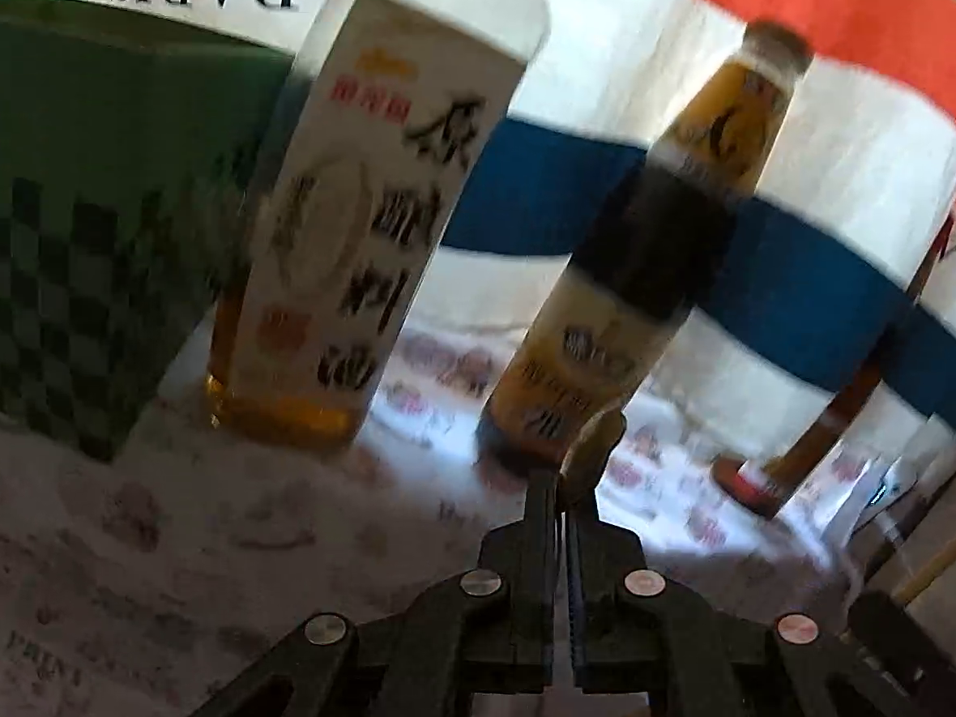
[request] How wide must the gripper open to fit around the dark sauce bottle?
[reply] approximately 5.7 centimeters
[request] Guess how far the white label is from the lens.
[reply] approximately 14.2 centimeters
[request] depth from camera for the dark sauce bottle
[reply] approximately 20.2 centimeters
